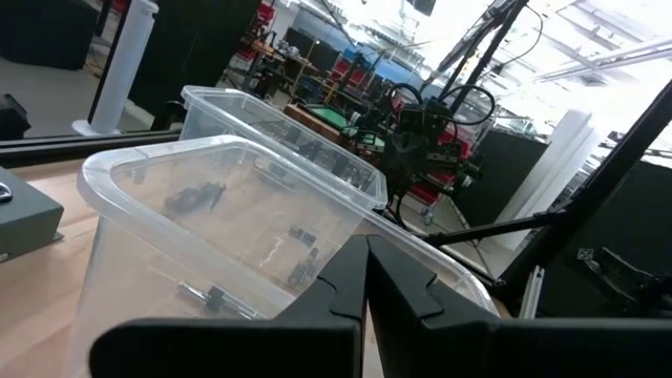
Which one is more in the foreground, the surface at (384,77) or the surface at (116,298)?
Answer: The surface at (116,298)
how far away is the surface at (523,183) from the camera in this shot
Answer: About 3.81 metres
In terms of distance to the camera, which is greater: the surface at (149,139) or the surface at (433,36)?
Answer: The surface at (433,36)
